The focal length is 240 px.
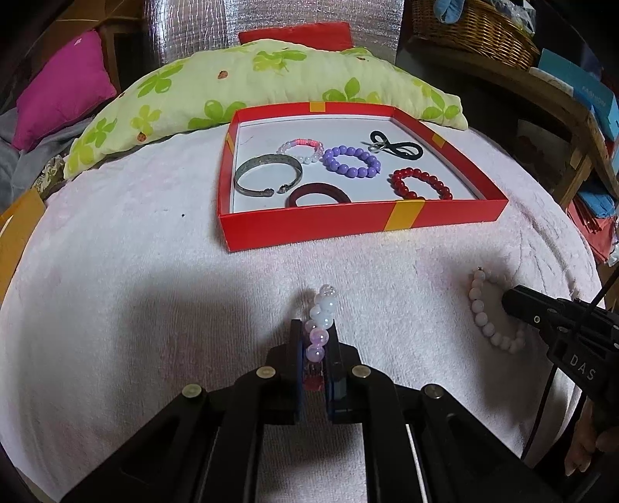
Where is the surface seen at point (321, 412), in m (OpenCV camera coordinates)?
(0.006, 0.072, 0.101)

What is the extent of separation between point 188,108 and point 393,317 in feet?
1.349

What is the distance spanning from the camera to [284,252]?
16.0 cm

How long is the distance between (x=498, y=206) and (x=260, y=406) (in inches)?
10.04

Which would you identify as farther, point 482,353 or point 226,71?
point 226,71

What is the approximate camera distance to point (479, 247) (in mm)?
170

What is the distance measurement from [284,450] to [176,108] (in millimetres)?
449

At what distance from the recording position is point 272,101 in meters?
0.321

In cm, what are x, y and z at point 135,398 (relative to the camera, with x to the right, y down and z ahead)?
(-10.1, 7.7, 9.4)

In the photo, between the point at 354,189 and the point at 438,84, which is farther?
the point at 438,84

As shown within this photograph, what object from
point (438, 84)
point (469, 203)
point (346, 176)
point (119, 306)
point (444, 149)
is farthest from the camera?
point (438, 84)

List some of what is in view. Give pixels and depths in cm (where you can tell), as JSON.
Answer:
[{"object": "green flowered pillow", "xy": [252, 85], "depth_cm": 29.9}, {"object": "metal bangle", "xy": [267, 174]}, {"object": "black hair tie", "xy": [398, 145]}, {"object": "pink-white bracelet", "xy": [302, 149]}, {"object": "red bead bracelet", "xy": [419, 183]}, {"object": "red box lid", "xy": [309, 228], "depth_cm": 15.5}]

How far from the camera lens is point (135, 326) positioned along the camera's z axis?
0.120 m

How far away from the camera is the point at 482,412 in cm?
9.4

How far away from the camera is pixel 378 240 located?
16.8cm

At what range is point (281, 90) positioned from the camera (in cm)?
31.4

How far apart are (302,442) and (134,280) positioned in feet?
0.506

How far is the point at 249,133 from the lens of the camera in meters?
0.279
